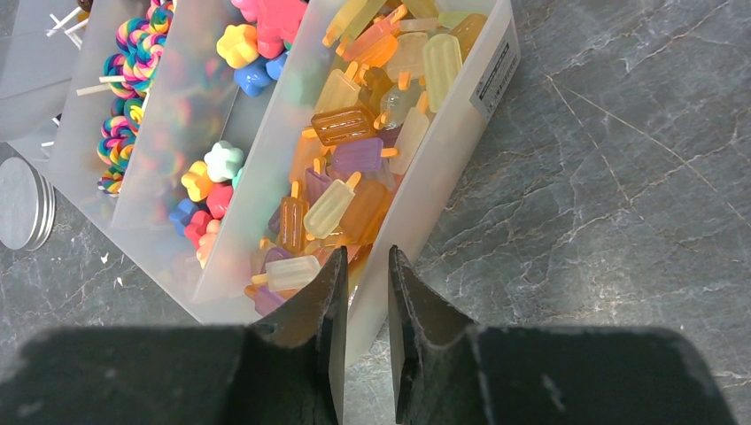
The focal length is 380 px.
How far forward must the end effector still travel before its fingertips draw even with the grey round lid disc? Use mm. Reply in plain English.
Projected onto the approach axis, the distance from the fingertips to the grey round lid disc comes to 146 millimeters.
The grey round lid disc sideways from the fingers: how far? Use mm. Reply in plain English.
I need to move sideways to line up with the grey round lid disc, and the move is 307 millimeters left.
